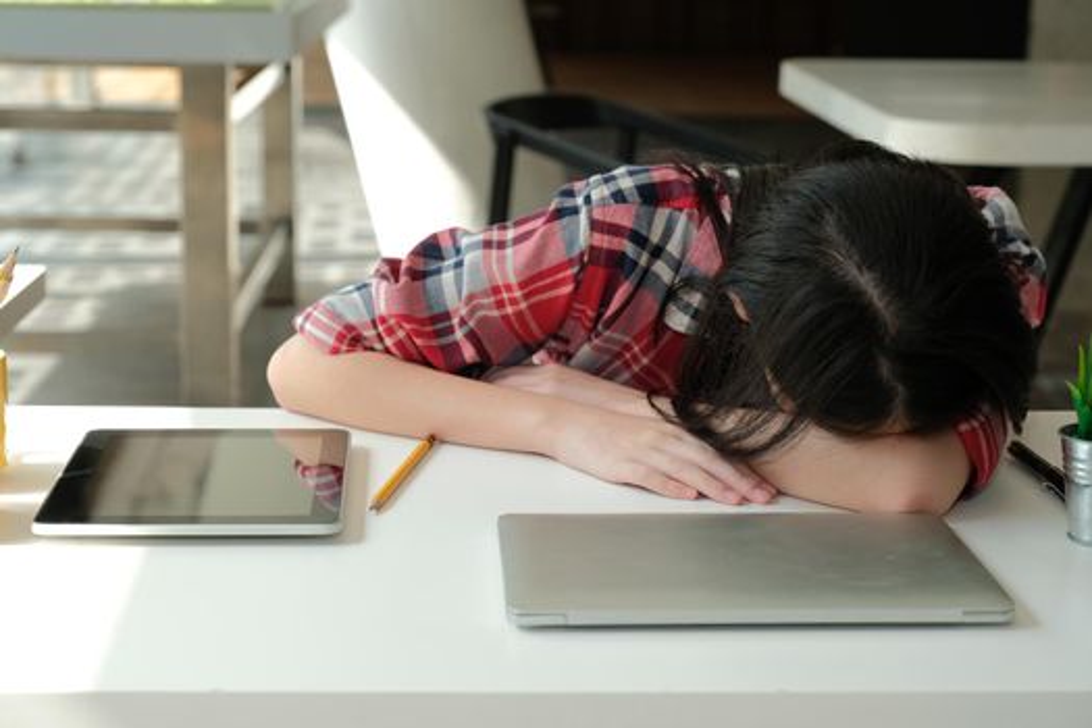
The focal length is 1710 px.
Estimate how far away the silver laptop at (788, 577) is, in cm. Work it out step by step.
Edges: (499, 567), (989, 570)
Physical size parallel to the image plane ≈ 27.5 cm
Size in the image = √((989 − 499)² + (570 − 567)²) = 490 px
Distance = focal length × physical size ÷ size in the image = 1710 × 27.5 ÷ 490 = 96.0 cm
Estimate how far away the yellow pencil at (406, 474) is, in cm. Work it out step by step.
Edges: (432, 436), (371, 511)
Physical size parallel to the image plane ≈ 6.4 cm
Size in the image = √((432 − 371)² + (511 − 436)²) = 97 px
Distance = focal length × physical size ÷ size in the image = 1710 × 6.4 ÷ 97 = 112.8 cm
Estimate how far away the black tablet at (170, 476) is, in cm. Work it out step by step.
Edges: (55, 482), (345, 482)
Physical size parallel to the image plane ≈ 18.3 cm
Size in the image = 345 − 55 = 290 px
Distance = focal length × physical size ÷ size in the image = 1710 × 18.3 ÷ 290 = 107.9 cm
